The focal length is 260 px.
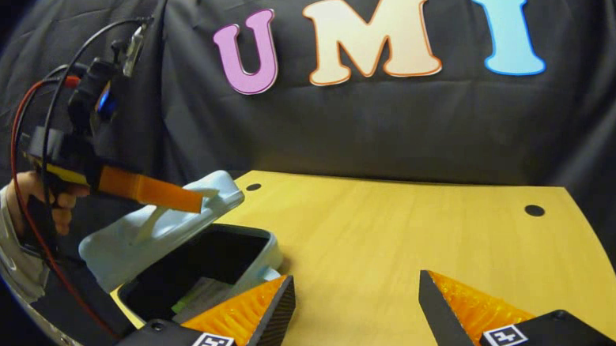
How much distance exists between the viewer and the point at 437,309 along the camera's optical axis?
4.10 inches

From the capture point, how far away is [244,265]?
1.567 feet

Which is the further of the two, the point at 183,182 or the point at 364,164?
the point at 183,182

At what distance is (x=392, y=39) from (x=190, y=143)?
911 mm

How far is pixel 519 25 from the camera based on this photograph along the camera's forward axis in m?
0.386

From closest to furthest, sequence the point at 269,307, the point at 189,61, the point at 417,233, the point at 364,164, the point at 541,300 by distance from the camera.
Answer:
the point at 269,307 → the point at 541,300 → the point at 417,233 → the point at 364,164 → the point at 189,61

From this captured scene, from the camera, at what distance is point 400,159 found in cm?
69.9

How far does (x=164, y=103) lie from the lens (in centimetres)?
100.5

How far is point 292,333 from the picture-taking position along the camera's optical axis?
0.320 metres

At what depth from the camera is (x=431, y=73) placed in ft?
1.864

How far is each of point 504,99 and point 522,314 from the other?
0.673 meters

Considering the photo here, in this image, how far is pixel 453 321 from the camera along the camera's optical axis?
81mm

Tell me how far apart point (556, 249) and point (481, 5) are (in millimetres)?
729

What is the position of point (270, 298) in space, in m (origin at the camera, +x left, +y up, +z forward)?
(0.024, -0.080, 0.126)

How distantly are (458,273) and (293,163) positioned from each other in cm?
65.2

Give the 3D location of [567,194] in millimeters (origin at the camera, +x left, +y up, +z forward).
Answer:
(-718, -76, 425)

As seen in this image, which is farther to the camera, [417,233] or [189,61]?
[189,61]

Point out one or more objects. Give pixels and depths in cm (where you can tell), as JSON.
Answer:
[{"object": "product", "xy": [202, 291]}, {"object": "case", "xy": [218, 262], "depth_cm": 48.9}, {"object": "table", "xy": [400, 235], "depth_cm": 50.1}, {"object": "lid", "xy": [163, 227]}]
